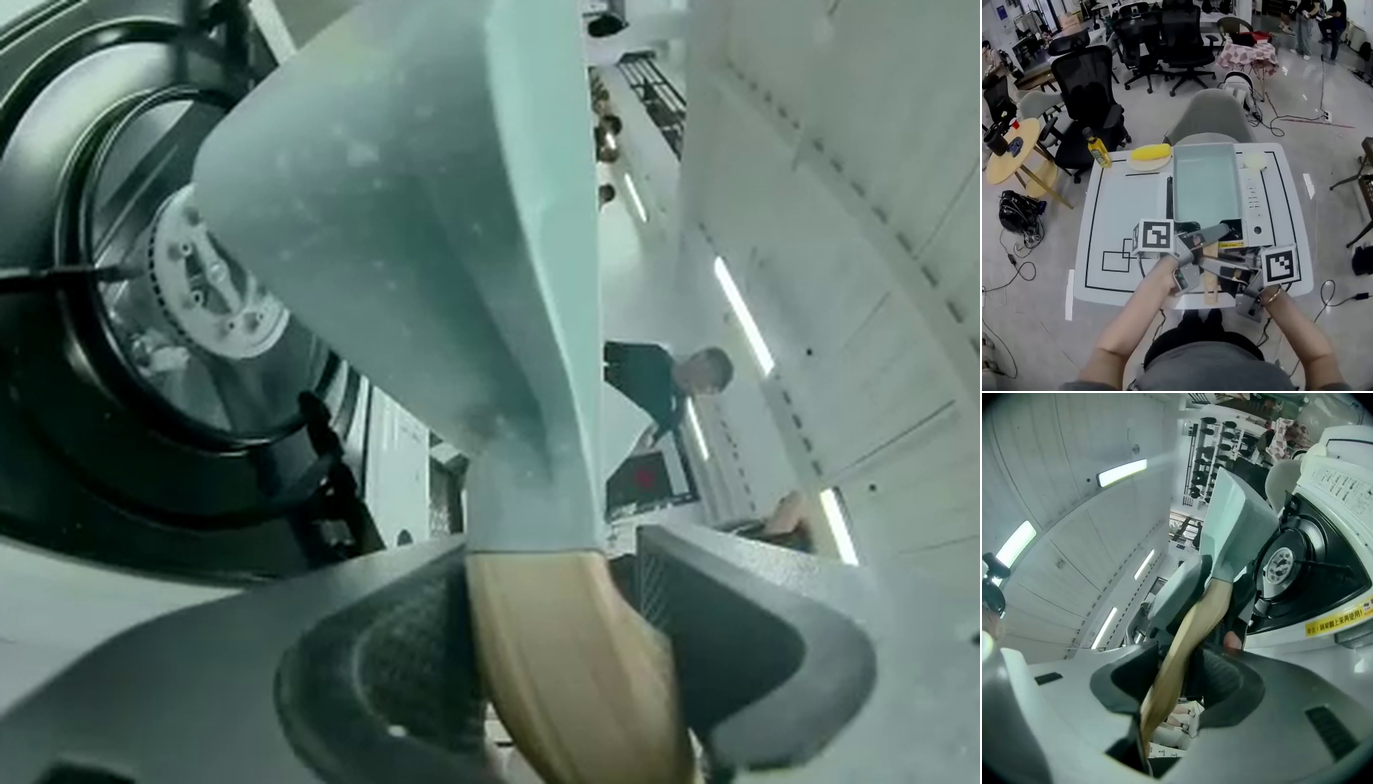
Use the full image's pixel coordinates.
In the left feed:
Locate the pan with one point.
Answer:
[441,171]

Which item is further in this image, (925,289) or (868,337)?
(868,337)

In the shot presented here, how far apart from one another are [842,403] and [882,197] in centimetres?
150.8

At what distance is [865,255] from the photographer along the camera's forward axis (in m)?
1.62

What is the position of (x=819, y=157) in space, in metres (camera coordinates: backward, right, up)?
(-1.729, 2.055, 1.461)

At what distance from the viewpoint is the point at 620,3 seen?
181.4 centimetres

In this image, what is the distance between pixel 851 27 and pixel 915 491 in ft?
9.09

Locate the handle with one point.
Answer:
(575, 697)

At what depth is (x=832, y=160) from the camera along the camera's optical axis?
1.65 metres

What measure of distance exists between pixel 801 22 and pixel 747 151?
49.65 inches

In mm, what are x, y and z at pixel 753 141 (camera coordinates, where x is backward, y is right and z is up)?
(-2426, 2112, 2036)

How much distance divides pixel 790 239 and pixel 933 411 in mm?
1675

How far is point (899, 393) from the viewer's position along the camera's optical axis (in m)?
1.63

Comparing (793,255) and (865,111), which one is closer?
(865,111)

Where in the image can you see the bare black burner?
(107, 286)

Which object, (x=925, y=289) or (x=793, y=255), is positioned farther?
(x=793, y=255)

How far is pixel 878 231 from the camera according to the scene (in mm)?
1441

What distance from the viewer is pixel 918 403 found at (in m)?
1.49

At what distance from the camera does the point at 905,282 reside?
52.24 inches

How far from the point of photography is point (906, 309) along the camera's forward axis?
133.2cm
